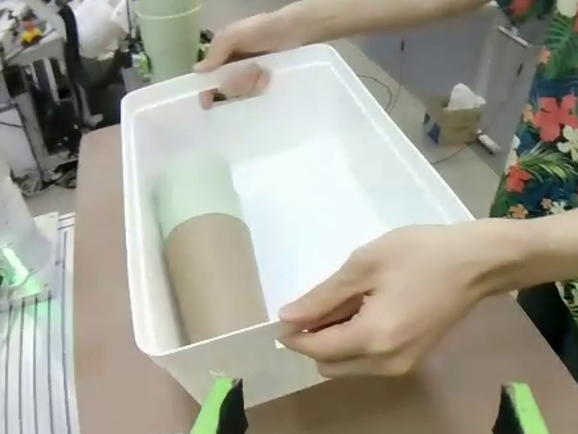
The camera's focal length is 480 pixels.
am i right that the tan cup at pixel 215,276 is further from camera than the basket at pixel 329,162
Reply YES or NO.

NO

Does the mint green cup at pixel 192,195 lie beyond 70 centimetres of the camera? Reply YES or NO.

NO

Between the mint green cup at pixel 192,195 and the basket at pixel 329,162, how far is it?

17.9 centimetres

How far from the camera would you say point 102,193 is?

84.4 centimetres

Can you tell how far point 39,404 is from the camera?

67.3 centimetres

